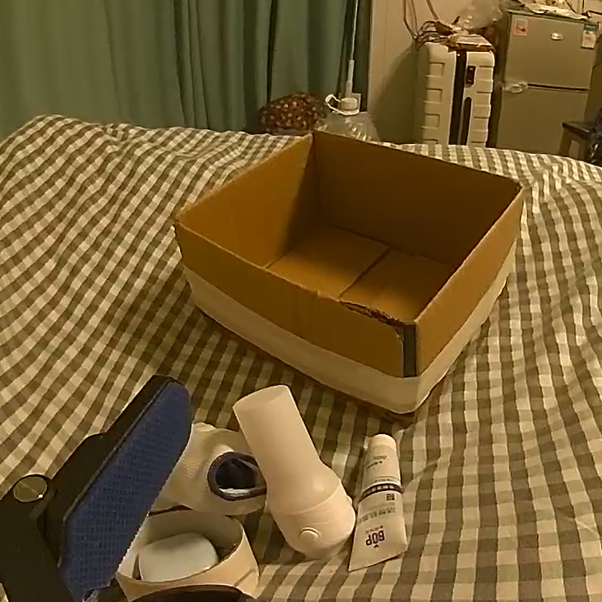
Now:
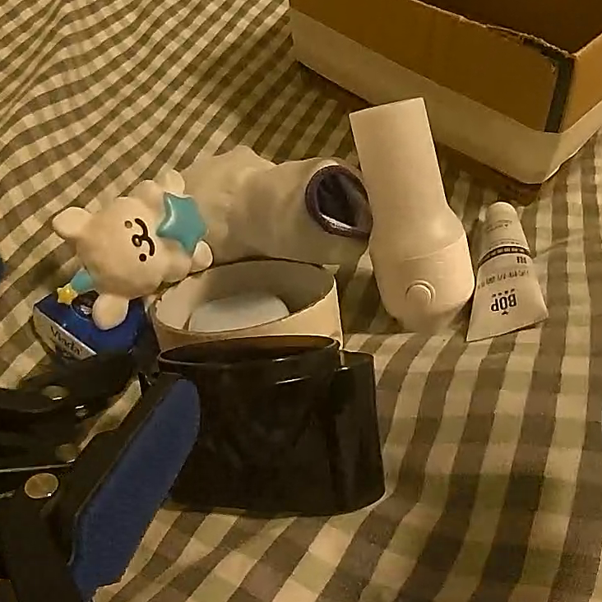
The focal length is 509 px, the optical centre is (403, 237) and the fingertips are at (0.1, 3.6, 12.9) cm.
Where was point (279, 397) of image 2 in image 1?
out of view
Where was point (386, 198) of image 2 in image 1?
[272, 470]
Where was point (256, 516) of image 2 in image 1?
out of view
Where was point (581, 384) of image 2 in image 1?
out of view
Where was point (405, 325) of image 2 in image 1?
[305, 555]
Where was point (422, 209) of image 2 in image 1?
[302, 475]
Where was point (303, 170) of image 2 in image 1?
[206, 447]
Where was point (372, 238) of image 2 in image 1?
[268, 496]
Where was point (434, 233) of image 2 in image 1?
[315, 490]
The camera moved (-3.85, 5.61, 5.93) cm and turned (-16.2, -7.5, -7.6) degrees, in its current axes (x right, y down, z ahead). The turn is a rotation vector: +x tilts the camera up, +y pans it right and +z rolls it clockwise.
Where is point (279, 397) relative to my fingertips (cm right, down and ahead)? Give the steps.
In image 1: out of view, so can't triangulate
Depth by eye ~ 12.4 cm
Right of the camera ~ -3.2 cm
Down from the camera ~ 4.1 cm
From the fingertips = (right, down, depth) - fingertips = (-3.2, 4.1, 12.4) - (0.1, 3.6, 12.9) = (-3.3, 0.5, -0.5) cm
Between the fingers? maybe
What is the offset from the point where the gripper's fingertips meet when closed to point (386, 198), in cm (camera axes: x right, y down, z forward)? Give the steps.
In image 1: (272, 470)
Lens distortion: too large to triangulate
Depth by eye ~ 20.7 cm
Right of the camera = (x - centre x) * depth / focal length = (386 - 403) * 20.7 / 509 = -0.7 cm
Down from the camera = (y - centre y) * depth / focal length = (198 - 237) * 20.7 / 509 = -1.6 cm
From the fingertips = (right, down, depth) - fingertips = (-0.7, -1.6, 20.7) - (0.1, 3.6, 12.9) = (-0.8, -5.2, 7.8) cm
Between the fingers? no
